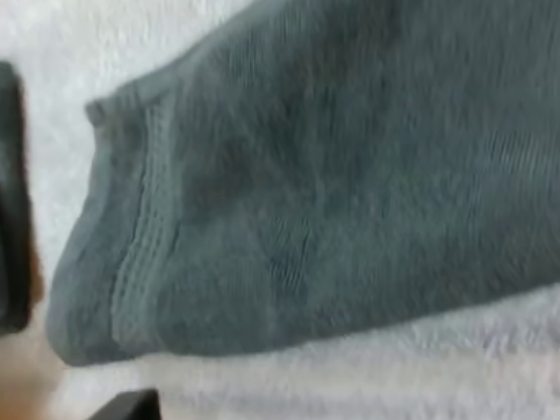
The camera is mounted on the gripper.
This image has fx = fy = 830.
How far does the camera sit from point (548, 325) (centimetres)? 25.6 cm.
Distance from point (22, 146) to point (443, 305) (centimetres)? 32.6 cm.
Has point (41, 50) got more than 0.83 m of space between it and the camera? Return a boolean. False
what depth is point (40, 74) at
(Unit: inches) 19.8 in.
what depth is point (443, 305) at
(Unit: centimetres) 27.5 cm.
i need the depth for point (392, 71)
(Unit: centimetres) 28.7 cm.
